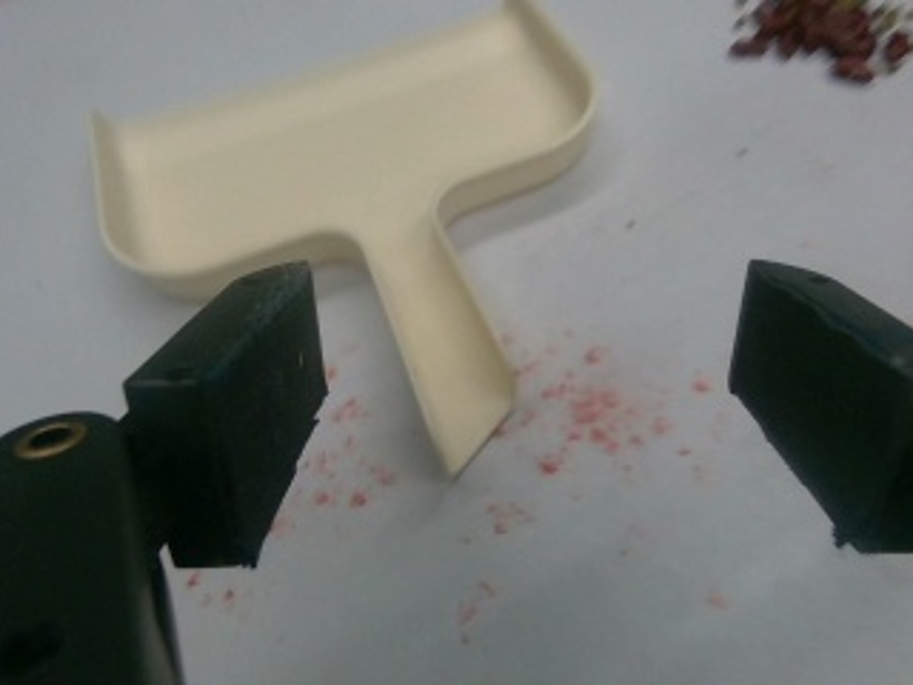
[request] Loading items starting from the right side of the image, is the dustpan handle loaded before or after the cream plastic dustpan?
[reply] before
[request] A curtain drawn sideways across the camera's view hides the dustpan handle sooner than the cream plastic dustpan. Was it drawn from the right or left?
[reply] right
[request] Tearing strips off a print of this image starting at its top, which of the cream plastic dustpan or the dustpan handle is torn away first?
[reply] the cream plastic dustpan
